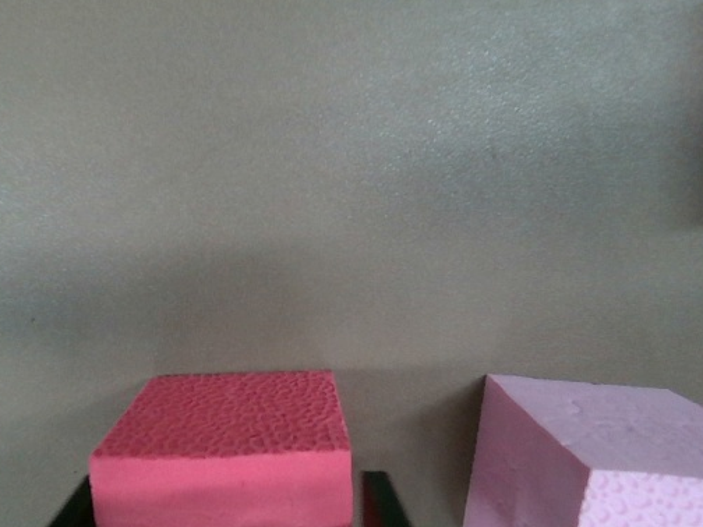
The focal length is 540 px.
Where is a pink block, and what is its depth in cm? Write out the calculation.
Pixel: (221, 481)
Endpoints: (96, 505), (351, 498)
Span in pixels = √((351 − 96)² + (505 − 498)²) = 255 px
Actual span ≈ 5.8 cm
Distance from the camera = focal length × actual span ÷ span in pixels = 540 × 5.8 ÷ 255 = 12.3 cm
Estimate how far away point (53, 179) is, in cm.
16.8
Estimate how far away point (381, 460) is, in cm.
18.1
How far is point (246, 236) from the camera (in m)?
0.17
